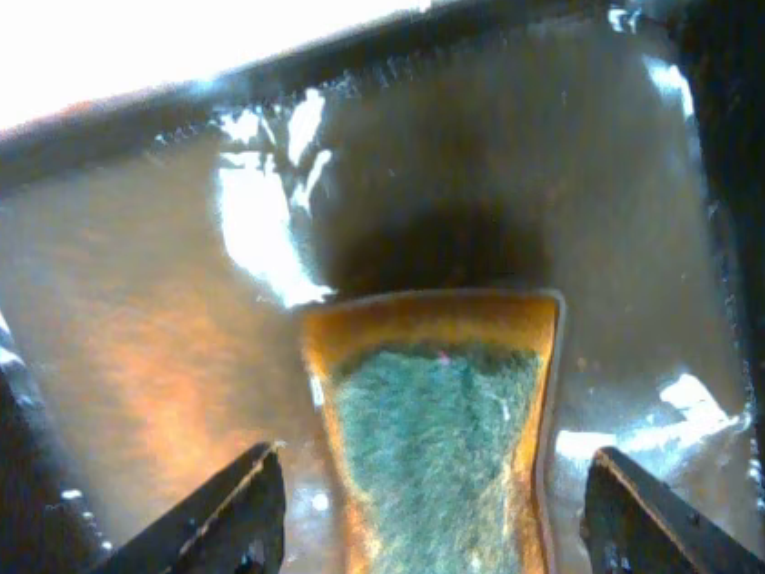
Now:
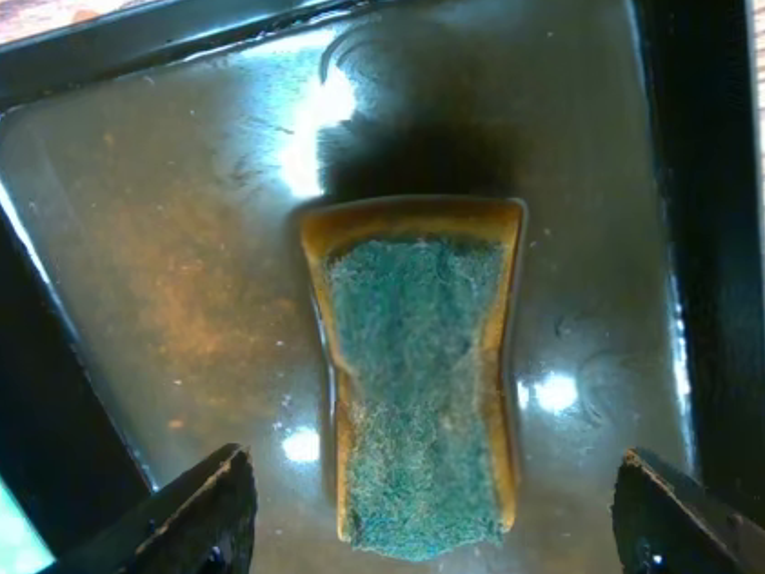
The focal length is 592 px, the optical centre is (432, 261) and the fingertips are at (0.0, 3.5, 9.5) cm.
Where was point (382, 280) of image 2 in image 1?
[398, 397]
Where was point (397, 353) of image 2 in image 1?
[417, 483]
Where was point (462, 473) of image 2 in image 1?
out of view
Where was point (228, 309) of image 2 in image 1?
[225, 421]
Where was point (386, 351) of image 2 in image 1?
[403, 479]
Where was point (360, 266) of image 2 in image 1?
[372, 382]
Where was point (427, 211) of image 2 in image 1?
[449, 312]
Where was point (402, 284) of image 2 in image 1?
[422, 405]
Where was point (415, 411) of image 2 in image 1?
[438, 552]
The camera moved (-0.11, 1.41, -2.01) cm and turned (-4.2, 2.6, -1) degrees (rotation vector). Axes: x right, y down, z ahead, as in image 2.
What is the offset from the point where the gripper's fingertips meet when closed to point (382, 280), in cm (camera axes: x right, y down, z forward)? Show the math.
Match in image 1: (398, 397)
Lens distortion: small
With the camera's turn undone = (398, 397) rotated by (4.2, -2.6, 1) degrees = (370, 352)
Parallax in y = 352 - 280 = 72 px
Pixels from centre = 352 - 261 = 91 px
Depth = (focal length * move down - pixels from centre * move ahead) / parallax = (592 * 1.41 - 91 * (-2.01)) / 72 = (834.72 - (-182.91)) / 72 = 1017.63 / 72 = 14.1 cm
Right of the camera = (x - centre x) * depth / focal length = (382 - 432) * 14.1 / 592 = -1.2 cm
Down from the camera = (y - centre y) * depth / focal length = (280 - 261) * 14.1 / 592 = 0.5 cm
Offset = (right, down, depth) - fingertips = (-1.2, 0.5, 14.1) - (0.0, 3.5, 9.5) = (-1.2, -3.0, 4.6) cm
Between the fingers? no
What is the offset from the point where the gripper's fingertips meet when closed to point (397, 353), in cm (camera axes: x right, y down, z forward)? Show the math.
Match in image 1: (417, 483)
Lens distortion: small
With the camera's turn undone = (417, 483) rotated by (4.2, -2.6, 1) degrees = (387, 435)
Parallax in y = 435 - 353 = 82 px
Pixels from centre = 435 - 261 = 174 px
Depth = (focal length * move down - pixels from centre * move ahead) / parallax = (592 * 1.41 - 174 * (-2.01)) / 82 = (834.72 - (-349.74)) / 82 = 1184.46 / 82 = 14.4 cm
Right of the camera = (x - centre x) * depth / focal length = (397 - 432) * 14.4 / 592 = -0.9 cm
Down from the camera = (y - centre y) * depth / focal length = (353 - 261) * 14.4 / 592 = 2.2 cm
Offset = (right, down, depth) - fingertips = (-0.9, 2.2, 14.4) - (0.0, 3.5, 9.5) = (-0.9, -1.3, 4.9) cm
Between the fingers? no
